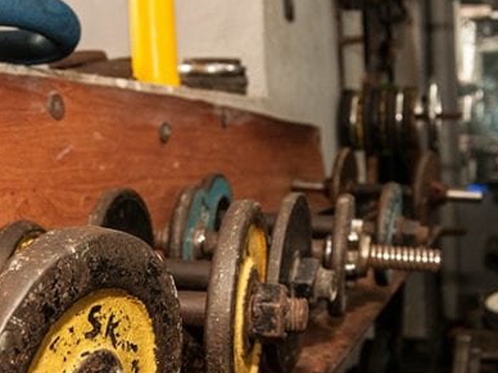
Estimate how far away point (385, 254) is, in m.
1.16
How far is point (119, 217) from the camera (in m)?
1.01
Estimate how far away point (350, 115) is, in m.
2.55
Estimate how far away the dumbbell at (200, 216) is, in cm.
112.8
